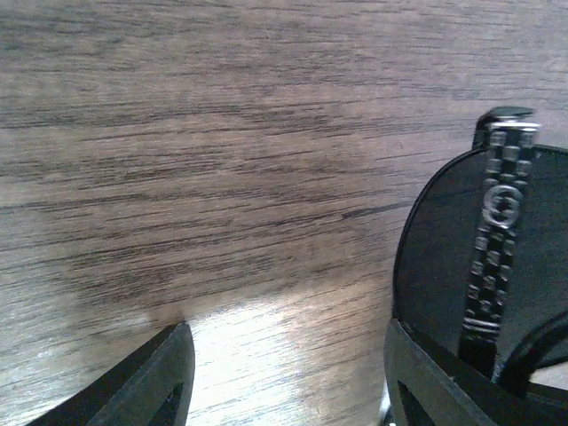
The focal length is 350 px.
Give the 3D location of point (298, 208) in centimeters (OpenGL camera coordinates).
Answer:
(0.3, 0.2, -9.9)

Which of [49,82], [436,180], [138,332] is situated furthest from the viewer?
[436,180]

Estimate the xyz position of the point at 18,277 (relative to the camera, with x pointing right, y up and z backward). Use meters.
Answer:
(-0.061, -0.014, -0.078)

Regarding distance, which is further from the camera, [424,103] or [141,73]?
[424,103]

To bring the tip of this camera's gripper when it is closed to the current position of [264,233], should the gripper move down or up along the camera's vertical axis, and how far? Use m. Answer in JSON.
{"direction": "up", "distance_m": 0.030}

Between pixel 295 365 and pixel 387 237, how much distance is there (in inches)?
2.03

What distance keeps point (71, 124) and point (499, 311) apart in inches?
4.43

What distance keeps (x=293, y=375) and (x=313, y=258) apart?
4.2 centimetres

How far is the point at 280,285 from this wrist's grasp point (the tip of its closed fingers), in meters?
0.017

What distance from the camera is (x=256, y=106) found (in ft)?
0.285

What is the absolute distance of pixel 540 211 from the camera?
0.412 ft

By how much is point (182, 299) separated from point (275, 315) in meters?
0.029

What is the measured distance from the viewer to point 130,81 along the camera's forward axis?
0.248 ft

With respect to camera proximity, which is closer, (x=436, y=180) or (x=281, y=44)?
(x=281, y=44)

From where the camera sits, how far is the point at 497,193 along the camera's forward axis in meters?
0.088

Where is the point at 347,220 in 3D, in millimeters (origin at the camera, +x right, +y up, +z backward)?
(18, -1, -106)

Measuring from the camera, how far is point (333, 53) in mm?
90

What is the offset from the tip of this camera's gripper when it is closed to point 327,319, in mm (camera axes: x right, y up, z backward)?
(12, 1, -18)

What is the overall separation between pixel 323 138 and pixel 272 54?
0.025m

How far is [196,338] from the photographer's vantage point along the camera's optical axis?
0.322 ft

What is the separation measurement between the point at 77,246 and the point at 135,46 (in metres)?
0.047

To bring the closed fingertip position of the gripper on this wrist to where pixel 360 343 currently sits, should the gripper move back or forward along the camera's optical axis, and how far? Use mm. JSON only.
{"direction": "forward", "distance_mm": 26}

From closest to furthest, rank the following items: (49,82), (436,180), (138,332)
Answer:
(49,82) → (138,332) → (436,180)

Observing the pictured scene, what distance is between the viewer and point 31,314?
8.1cm

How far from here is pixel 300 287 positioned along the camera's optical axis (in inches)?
4.18

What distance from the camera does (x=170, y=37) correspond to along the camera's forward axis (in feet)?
0.250
